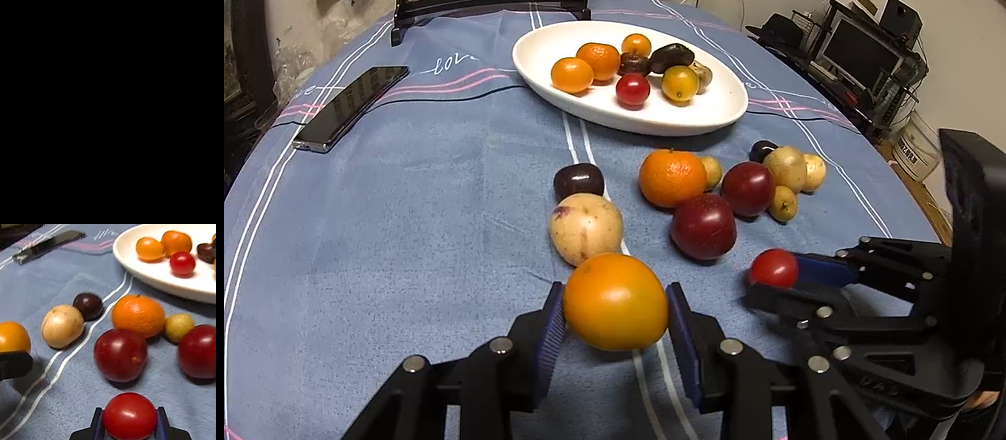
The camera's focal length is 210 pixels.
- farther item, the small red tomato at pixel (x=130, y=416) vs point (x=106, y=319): Point (x=106, y=319).
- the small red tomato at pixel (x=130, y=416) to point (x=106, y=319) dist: 4.8 in.
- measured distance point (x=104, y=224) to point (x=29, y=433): 19.2 in.
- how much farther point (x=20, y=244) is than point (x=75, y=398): 11.9 in.
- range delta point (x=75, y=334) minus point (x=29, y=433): 2.0 in.
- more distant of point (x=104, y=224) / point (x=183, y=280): Point (x=104, y=224).
